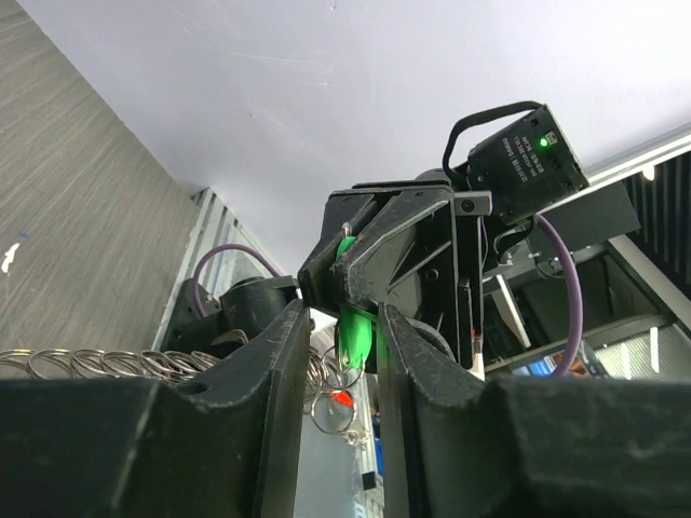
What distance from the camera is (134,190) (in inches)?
20.45

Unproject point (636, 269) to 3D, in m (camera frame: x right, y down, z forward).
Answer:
(2.675, 0.078, 3.855)

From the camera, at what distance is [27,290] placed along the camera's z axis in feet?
1.115

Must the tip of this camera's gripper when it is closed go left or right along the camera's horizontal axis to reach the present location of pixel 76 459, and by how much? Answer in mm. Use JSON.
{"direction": "left", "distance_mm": 18}

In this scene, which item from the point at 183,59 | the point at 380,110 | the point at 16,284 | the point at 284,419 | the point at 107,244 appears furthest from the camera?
the point at 380,110

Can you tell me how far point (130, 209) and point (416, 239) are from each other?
0.425 metres

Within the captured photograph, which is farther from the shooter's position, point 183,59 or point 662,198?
point 662,198

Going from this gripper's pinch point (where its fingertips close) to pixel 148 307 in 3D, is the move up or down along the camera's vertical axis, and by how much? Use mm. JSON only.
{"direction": "down", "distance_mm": 33}

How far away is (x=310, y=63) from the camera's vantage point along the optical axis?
0.587m

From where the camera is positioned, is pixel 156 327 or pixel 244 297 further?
pixel 156 327

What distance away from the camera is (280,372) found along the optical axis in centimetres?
8.3

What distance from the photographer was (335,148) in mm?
676

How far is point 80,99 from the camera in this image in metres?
0.495

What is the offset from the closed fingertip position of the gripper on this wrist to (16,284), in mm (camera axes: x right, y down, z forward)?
(-260, 2, 185)

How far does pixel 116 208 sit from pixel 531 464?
1.727 feet

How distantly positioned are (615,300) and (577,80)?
4169mm

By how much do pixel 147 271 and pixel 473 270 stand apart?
1.295ft

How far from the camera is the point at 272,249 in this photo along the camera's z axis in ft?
2.618

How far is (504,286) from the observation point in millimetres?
949

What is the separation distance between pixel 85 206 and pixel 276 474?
0.449m

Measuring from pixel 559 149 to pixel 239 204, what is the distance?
582mm

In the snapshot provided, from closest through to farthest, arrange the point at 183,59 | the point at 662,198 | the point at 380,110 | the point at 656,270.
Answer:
the point at 183,59 → the point at 380,110 → the point at 662,198 → the point at 656,270

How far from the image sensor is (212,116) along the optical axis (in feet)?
2.036

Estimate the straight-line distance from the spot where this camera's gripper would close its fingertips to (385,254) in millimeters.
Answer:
26

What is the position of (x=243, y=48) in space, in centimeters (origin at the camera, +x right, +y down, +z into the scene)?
(-13.7, -28.6, 56.5)

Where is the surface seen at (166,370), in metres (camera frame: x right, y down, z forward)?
(-0.175, 0.108, 0.413)

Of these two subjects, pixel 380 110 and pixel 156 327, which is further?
pixel 380 110
